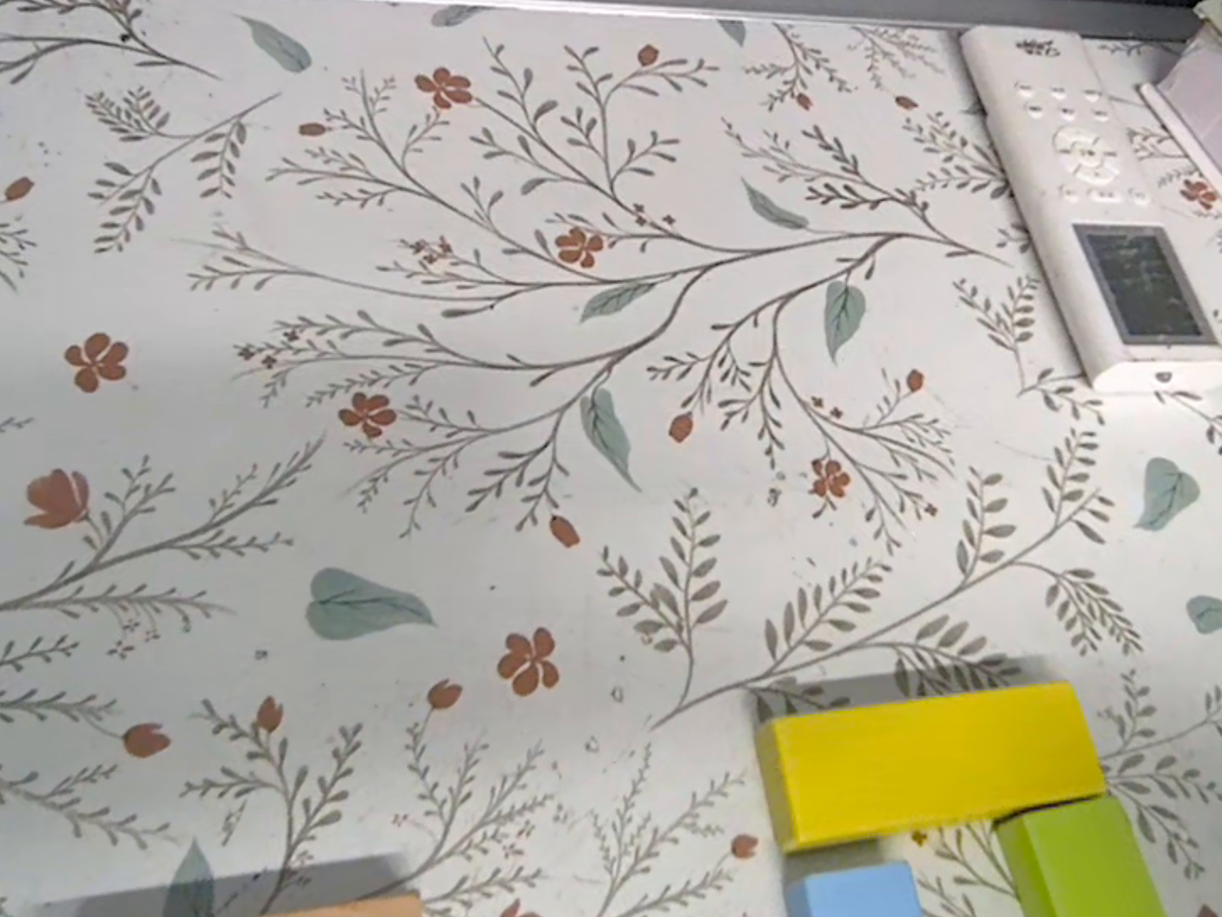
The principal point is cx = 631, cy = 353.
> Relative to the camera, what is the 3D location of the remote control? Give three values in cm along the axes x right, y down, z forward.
(16.4, -5.7, 41.7)
